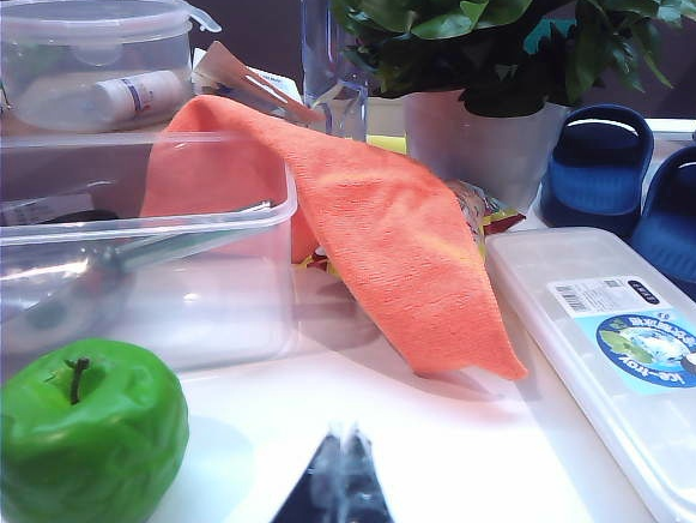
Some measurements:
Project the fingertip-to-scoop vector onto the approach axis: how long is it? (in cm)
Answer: The along-axis distance from the fingertips to the scoop works out to 16.7 cm.
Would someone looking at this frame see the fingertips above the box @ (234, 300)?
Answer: No.
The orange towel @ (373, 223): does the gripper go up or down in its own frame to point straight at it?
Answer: To aim directly at the orange towel @ (373, 223), the end effector must shift, in its own frame, down.
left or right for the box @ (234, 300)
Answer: To bring the tool in line with the box, nudge it left.
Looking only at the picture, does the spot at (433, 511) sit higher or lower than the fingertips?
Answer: The spot at (433, 511) is lower in the picture.
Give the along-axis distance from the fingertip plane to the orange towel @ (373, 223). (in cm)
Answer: Along the tool axis, the orange towel sits beyond the tool tip by 22.7 cm.
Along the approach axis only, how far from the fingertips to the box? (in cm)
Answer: Along the tool axis, the box sits beyond the tool tip by 18.4 cm.
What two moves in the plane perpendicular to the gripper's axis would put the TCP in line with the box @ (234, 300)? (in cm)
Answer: The alignment correction needed for the box @ (234, 300) in the end effector's frame is 8.5 cm left and 11.6 cm down.
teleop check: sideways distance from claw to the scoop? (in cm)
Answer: The lateral move that lines the hand up with the scoop is 15.7 cm left.
